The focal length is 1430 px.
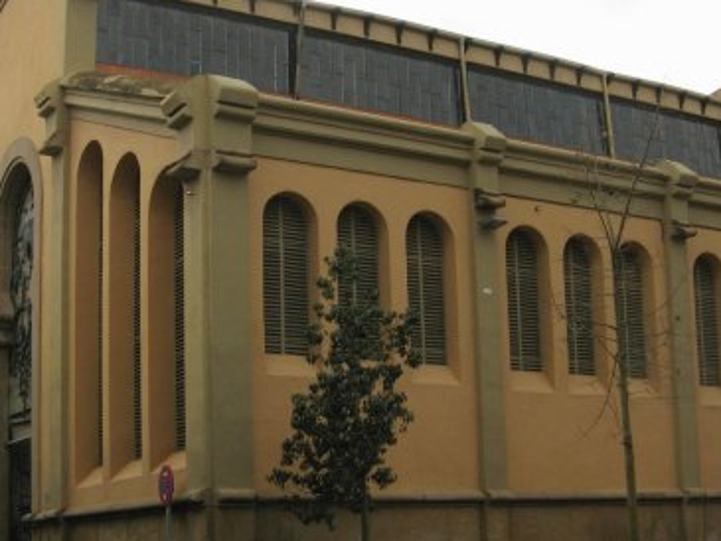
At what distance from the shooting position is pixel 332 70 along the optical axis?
28.4 meters

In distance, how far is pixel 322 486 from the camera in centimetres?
1930

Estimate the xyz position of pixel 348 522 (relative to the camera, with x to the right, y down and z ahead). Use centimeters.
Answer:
(-18, 384, 2190)

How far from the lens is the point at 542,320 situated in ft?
86.2

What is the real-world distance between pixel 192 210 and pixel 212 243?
0.77 meters

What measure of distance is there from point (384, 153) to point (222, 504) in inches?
265

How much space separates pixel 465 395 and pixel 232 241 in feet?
17.7

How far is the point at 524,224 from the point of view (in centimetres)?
2602

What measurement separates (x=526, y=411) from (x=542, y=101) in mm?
8747

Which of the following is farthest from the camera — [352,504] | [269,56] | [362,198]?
[269,56]

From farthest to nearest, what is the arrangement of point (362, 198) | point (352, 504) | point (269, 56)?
point (269, 56), point (362, 198), point (352, 504)

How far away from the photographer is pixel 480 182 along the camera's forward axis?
2500 cm

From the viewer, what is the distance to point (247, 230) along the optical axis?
21.5 meters

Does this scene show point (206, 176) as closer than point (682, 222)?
Yes

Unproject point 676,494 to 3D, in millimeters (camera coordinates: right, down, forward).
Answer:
(5948, 4220, 27265)

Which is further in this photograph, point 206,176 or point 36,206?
point 36,206

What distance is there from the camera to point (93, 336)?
85.3ft

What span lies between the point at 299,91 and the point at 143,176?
16.7ft

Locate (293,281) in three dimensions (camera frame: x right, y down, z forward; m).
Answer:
(-1.06, 0.17, 22.53)

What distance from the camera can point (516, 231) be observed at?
86.0 feet

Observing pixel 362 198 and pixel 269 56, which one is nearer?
pixel 362 198

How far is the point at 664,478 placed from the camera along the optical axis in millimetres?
27361

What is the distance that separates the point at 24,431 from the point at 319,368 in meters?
10.3
